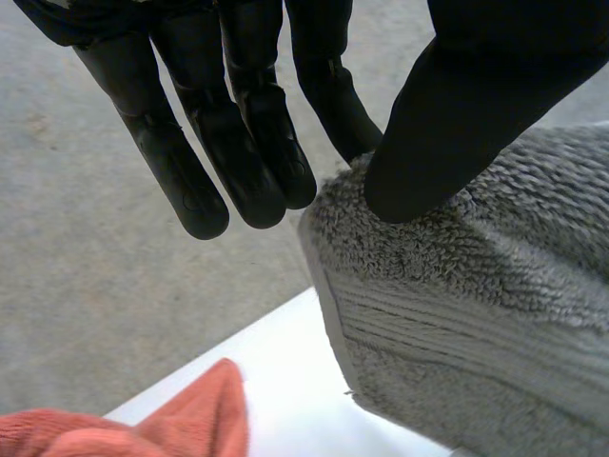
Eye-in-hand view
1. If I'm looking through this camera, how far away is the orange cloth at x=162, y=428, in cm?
32.0 cm
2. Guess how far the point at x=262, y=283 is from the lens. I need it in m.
0.628 m
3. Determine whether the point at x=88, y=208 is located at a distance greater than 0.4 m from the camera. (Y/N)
Y
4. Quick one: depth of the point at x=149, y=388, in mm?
570 mm
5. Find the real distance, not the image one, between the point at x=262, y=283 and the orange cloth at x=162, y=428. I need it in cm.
32.3 cm
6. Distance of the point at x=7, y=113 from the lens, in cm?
50.3 cm
